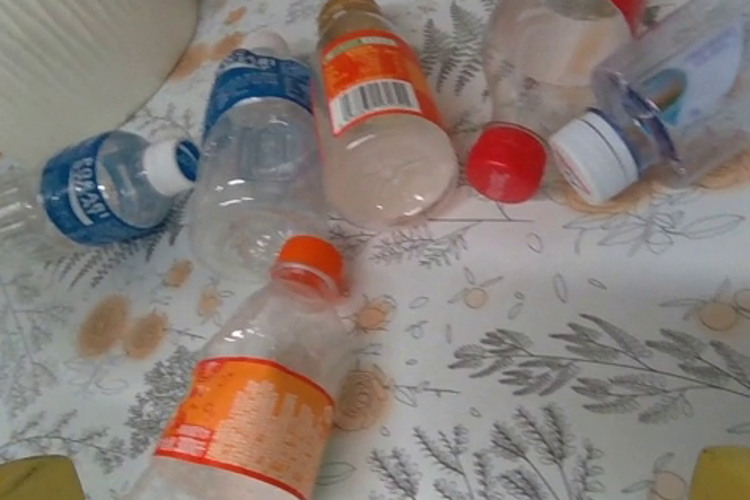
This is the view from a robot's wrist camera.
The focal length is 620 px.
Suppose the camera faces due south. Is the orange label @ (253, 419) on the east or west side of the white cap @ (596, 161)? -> east
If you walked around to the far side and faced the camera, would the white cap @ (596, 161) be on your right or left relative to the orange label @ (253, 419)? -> left
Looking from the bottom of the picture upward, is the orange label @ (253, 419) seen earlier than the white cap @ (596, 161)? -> yes
